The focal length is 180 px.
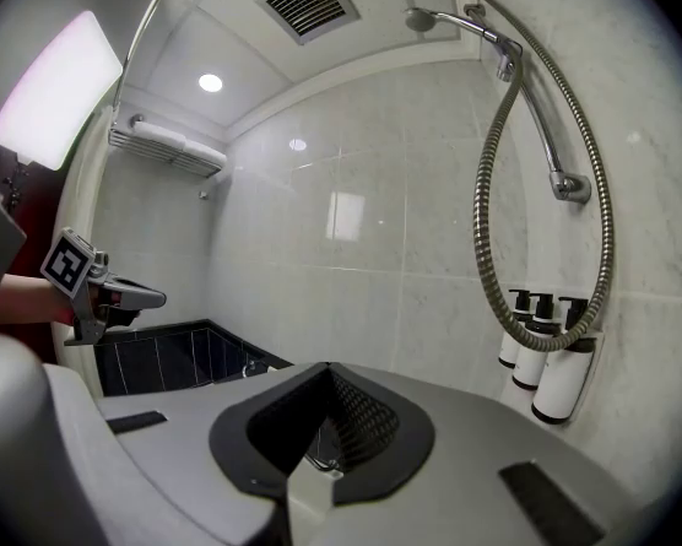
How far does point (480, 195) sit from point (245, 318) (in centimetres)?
95.4

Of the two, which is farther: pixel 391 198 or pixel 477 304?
pixel 391 198

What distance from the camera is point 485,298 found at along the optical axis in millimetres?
411

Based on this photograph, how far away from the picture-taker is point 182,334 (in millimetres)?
883

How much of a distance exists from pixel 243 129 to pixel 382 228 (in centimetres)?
108.6

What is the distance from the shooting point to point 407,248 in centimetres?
50.3

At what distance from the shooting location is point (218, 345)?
0.969 m

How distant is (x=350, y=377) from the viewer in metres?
0.092

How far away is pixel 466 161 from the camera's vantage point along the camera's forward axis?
1.377 ft

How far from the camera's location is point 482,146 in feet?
1.292

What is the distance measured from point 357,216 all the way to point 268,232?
0.412 meters

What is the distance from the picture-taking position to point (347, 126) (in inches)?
22.94

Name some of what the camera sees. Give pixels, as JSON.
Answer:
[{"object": "wall rail", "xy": [536, 111]}]

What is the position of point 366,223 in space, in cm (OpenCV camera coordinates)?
(7.8, -15.1, 55.8)

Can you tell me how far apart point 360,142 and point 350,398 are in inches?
27.84

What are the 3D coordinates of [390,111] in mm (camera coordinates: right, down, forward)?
(179, -559, 509)

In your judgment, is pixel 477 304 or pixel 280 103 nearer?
pixel 477 304

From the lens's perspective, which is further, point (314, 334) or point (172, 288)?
point (172, 288)
